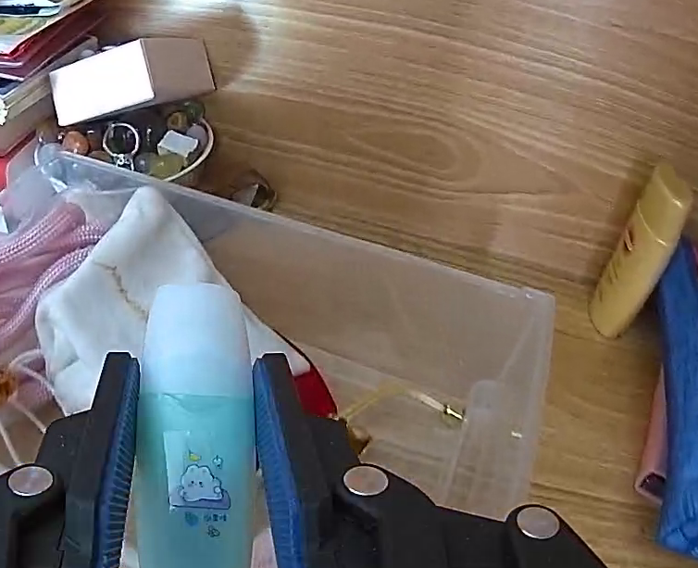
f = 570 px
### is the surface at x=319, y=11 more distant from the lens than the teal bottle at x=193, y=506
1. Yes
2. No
1

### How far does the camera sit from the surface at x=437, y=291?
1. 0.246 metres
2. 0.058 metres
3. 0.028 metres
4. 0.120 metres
1

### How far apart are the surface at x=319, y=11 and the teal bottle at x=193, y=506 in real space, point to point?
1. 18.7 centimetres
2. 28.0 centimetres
2

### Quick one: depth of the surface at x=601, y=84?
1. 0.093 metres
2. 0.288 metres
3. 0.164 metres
2

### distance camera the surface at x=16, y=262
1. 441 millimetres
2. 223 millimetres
2

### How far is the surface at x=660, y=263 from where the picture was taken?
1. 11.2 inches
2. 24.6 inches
1

